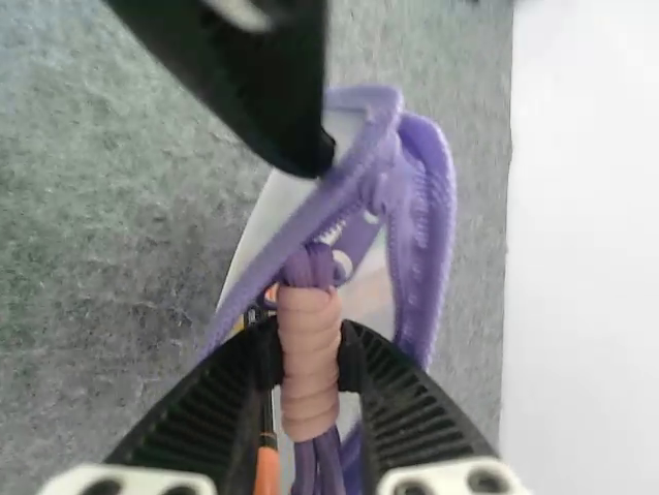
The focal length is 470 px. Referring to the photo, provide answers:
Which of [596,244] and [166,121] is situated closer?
[166,121]

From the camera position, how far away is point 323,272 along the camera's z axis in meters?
0.113

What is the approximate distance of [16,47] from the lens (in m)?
0.222

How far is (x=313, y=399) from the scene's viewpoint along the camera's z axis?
4.61 inches

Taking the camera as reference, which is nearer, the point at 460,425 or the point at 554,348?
the point at 460,425

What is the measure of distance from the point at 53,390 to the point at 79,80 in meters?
0.160

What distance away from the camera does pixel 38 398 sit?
23.6 cm

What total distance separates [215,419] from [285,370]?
28 millimetres

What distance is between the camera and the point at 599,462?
1.295ft

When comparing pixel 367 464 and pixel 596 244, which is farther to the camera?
pixel 596 244

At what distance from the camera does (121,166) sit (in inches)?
10.15

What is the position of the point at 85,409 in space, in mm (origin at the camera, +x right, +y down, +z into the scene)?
(-130, 86, 250)

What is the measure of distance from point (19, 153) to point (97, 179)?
0.122ft

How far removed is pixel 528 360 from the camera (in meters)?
0.450

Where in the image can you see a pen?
(268, 471)

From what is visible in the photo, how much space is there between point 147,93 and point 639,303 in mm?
389

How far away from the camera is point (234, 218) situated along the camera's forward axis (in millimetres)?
306

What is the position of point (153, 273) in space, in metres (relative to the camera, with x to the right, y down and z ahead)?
(-0.102, 0.015, 0.272)
